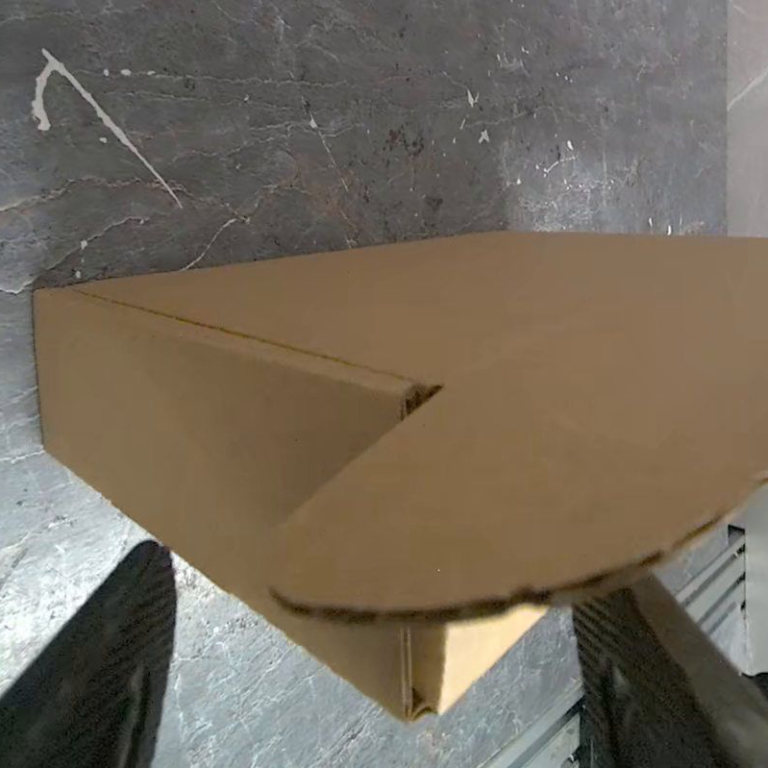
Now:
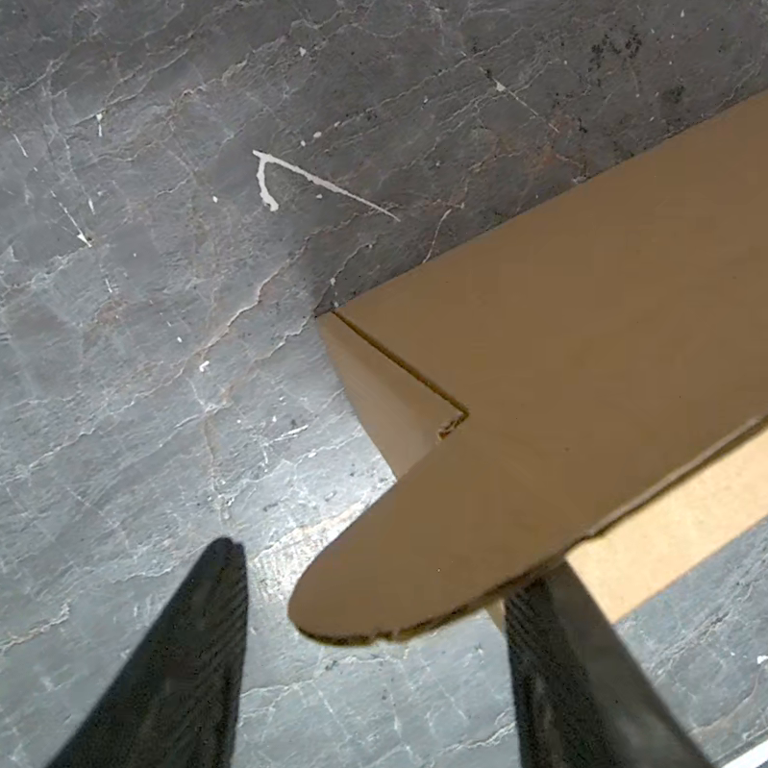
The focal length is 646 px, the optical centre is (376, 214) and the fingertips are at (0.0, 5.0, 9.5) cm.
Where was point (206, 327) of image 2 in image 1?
out of view
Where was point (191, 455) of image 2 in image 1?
out of view
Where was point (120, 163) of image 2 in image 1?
out of view
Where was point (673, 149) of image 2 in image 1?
[434, 243]
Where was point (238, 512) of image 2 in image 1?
out of view
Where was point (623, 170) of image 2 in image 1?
[401, 247]
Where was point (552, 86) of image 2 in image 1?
[352, 146]
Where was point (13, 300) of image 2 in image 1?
out of view
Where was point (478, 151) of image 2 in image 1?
[277, 173]
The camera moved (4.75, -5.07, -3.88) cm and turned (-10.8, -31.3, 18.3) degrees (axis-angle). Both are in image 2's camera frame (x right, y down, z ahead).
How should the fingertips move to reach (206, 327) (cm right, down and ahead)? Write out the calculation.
In image 1: out of view, so can't triangulate
Depth by eye ~ 26.7 cm
Right of the camera ~ -7.1 cm
Down from the camera ~ 4.4 cm
Offset = (right, down, depth) - fingertips = (-7.1, 4.4, 26.7) - (0.0, 5.0, 9.5) = (-7.1, -0.6, 17.2) cm
Between the fingers? no
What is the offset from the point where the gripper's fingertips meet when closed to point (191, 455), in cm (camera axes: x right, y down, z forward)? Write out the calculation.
In image 1: out of view, so can't triangulate
Depth by eye ~ 26.5 cm
Right of the camera ~ -7.6 cm
Down from the camera ~ 9.3 cm
Offset = (right, down, depth) - fingertips = (-7.6, 9.3, 26.5) - (0.0, 5.0, 9.5) = (-7.6, 4.3, 17.0) cm
Between the fingers? no
